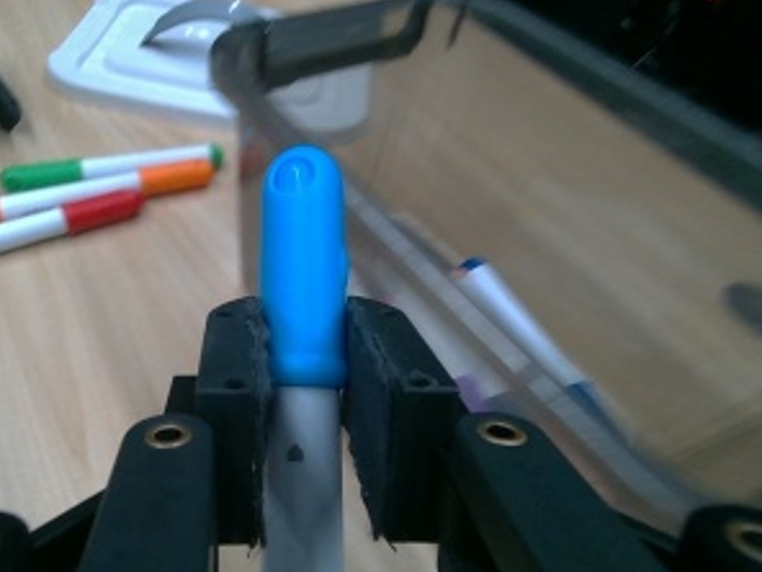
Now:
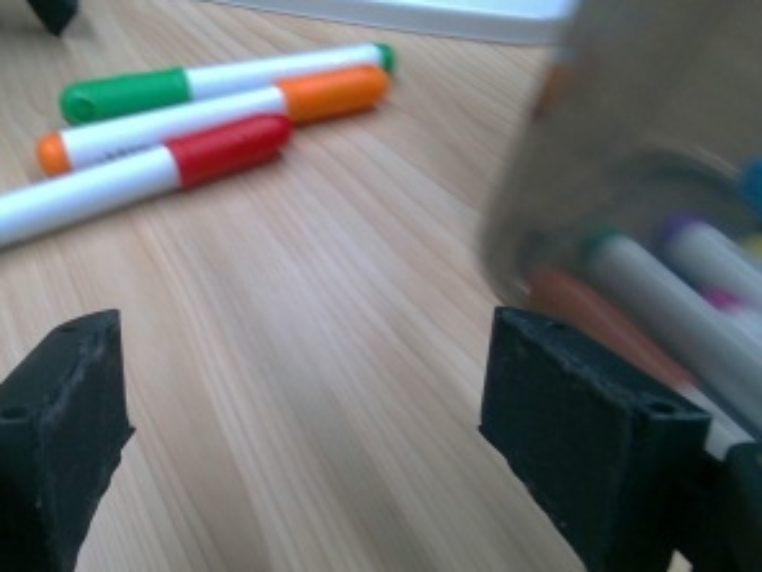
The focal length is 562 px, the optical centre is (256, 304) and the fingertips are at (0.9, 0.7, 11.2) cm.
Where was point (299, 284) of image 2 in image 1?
[133, 292]
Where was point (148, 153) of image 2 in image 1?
[50, 212]
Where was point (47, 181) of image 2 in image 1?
out of view
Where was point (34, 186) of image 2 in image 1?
out of view
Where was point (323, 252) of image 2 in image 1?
[153, 275]
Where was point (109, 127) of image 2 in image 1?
[28, 195]
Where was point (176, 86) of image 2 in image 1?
[72, 171]
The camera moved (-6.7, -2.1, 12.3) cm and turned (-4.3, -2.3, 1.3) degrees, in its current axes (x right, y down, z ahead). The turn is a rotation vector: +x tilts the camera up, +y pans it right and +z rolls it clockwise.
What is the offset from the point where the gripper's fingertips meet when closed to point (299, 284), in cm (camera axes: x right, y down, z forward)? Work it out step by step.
In image 1: (133, 292)
Lens distortion: small
Without the rotation = (133, 292) rotated by (4.3, 2.3, -1.3) degrees = (155, 252)
Parallax in x = 155 - 299 = -144 px
Pixels from centre = 155 - 256 = -101 px
Depth = (focal length × move right - pixels from centre × move ahead) / parallax = (562 × (-6.7) - (-101) × 12.3) / (-144) = (-3765.4 - (-1242.3)) / (-144) = -2523.1 / (-144) = 17.5 cm
Right of the camera = (x - centre x) × depth / focal length = (299 - 256) × 17.5 / 562 = 1.3 cm
Down from the camera = (y - centre y) × depth / focal length = (284 - 304) × 17.5 / 562 = -0.6 cm
From the fingertips = (right, down, depth) - fingertips = (1.3, -0.6, 17.5) - (0.9, 0.7, 11.2) = (0.4, -1.3, 6.3) cm
Between the fingers? no
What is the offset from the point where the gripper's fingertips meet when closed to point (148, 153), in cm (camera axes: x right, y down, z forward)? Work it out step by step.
In image 1: (50, 212)
Lens distortion: small
Without the rotation = (50, 212) rotated by (4.3, 2.3, -1.3) degrees = (70, 174)
Parallax in x = 70 - 148 = -78 px
Pixels from centre = 70 - 256 = -186 px
Depth = (focal length × move right - pixels from centre × move ahead) / parallax = (562 × (-6.7) - (-186) × 12.3) / (-78) = (-3765.4 - (-2287.8)) / (-78) = -1477.6 / (-78) = 18.9 cm
Right of the camera = (x - centre x) × depth / focal length = (148 - 256) × 18.9 / 562 = -3.6 cm
Down from the camera = (y - centre y) × depth / focal length = (153 - 304) × 18.9 / 562 = -5.1 cm
From the fingertips = (right, down, depth) - fingertips = (-3.6, -5.1, 18.9) - (0.9, 0.7, 11.2) = (-4.5, -5.8, 7.7) cm
Between the fingers? no
